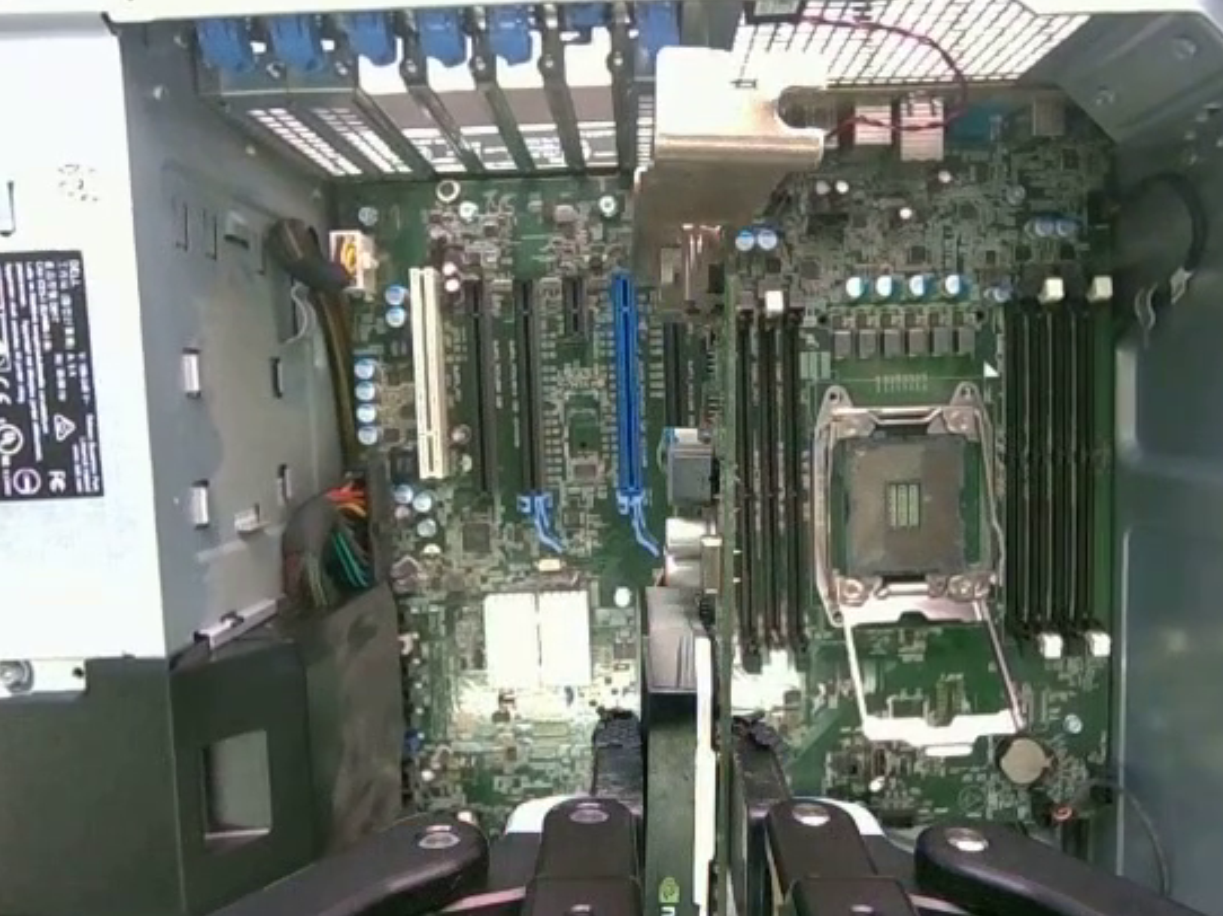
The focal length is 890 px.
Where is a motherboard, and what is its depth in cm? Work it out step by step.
Location: (885, 398)
Edges: (392, 484), (1109, 469)
Size in the image = √((1109 - 392)² + (484 - 469)²) = 717 px
True size ≈ 30.5 cm
Distance from the camera = focal length × true size / size in the image = 890 × 30.5 / 717 = 37.9 cm
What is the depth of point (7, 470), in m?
0.231
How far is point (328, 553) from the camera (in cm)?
32.4
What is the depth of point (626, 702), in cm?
38.4
